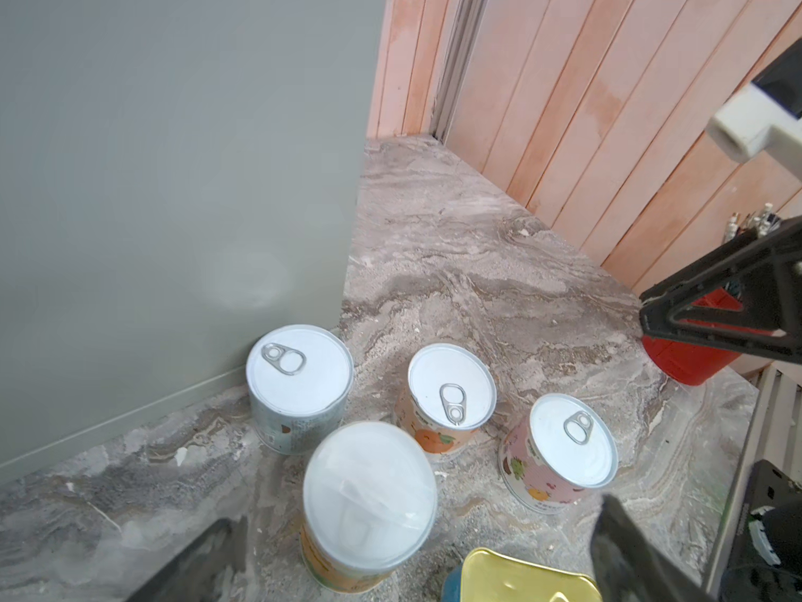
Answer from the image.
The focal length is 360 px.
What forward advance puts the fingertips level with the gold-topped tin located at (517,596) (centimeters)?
In the pointing direction, the distance still to close between the jaws and the gold-topped tin is 6.5 centimetres.
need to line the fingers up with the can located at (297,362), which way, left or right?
In this image, the can located at (297,362) sits on the gripper's left.
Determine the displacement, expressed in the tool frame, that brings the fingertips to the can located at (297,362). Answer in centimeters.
The fingertips will meet the can located at (297,362) after a gripper-frame move of 8.3 centimetres left, 5.3 centimetres down and 16.8 centimetres forward.
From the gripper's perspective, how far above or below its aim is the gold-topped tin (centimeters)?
To line the gripper up with the gold-topped tin in its own frame, it must move 14.8 centimetres down.
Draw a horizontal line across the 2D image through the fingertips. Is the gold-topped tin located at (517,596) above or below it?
In the 2D image, the gold-topped tin located at (517,596) is below the fingertips.
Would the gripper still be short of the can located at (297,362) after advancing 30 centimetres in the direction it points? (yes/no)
no
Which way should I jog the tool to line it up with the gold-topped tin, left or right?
The side of the gripper that the gold-topped tin is on is the right.
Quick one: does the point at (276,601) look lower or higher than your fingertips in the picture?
The point at (276,601) is lower in the picture.
